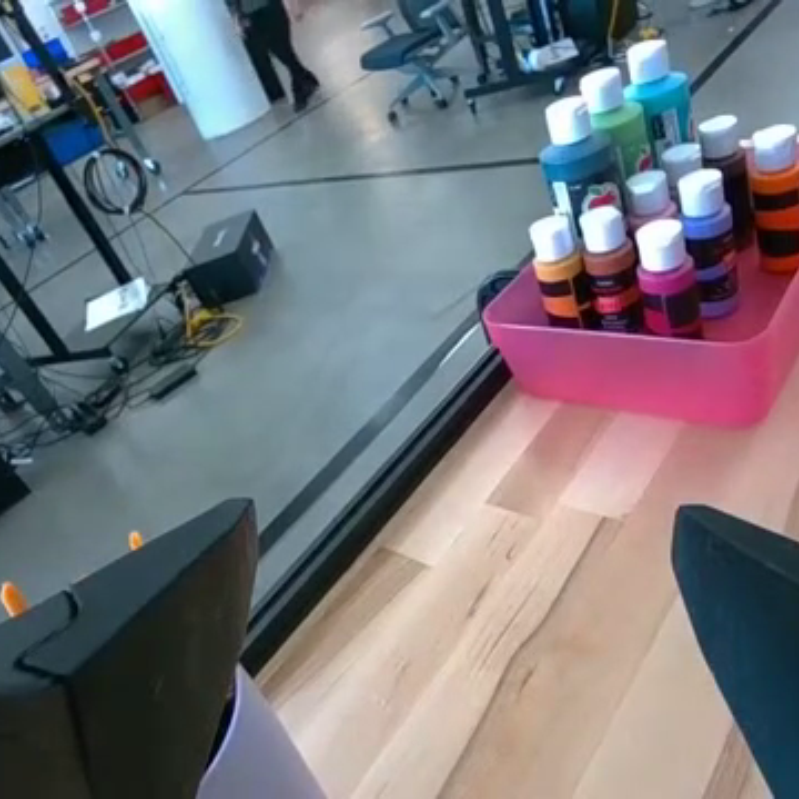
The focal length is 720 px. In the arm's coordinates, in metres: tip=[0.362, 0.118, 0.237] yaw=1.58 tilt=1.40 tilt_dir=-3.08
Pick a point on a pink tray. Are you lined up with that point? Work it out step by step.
Pink tray: at (729, 367)
Where the gripper would land if lowered vertically: below the image
Error right in the image ≈ 0.127 m
Error up in the image ≈ 0.261 m
Image right, in the arm's axes = (cos(yaw), sin(yaw)) = (cos(1.58), sin(1.58)) = (-0.009, 1.000)
Image up, in the arm's axes = (-sin(yaw), cos(yaw)) = (-1.000, -0.009)
Move = error right · image right + error up · image up = 0.127 · (-0.009, 1.000) + 0.261 · (-1.000, -0.009) = (-0.262, 0.125) m
New position = tip + move = (0.362, 0.118) + (-0.262, 0.125) = (0.100, 0.243) m
Distance to move = √((-0.262)² + 0.125²) = 0.290 m
Lined up (within 0.02 m)? 0.290 ≥ 0.02, so no
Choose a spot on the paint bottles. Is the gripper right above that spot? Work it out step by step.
Paint bottles: at (644, 203)
Where the gripper would land if lowered vertically: below the image
Error right in the image ≈ 0.131 m
Error up in the image ≈ 0.411 m
Image right, in the arm's axes = (cos(yaw), sin(yaw)) = (cos(1.58), sin(1.58)) = (-0.009, 1.000)
Image up, in the arm's axes = (-sin(yaw), cos(yaw)) = (-1.000, -0.009)
Move = error right · image right + error up · image up = 0.131 · (-0.009, 1.000) + 0.411 · (-1.000, -0.009) = (-0.412, 0.127) m
New position = tip + move = (0.362, 0.118) + (-0.412, 0.127) = (-0.050, 0.245) m
Distance to move = √((-0.412)² + 0.127²) = 0.431 m
Lined up (within 0.02 m)? 0.431 ≥ 0.02, so no
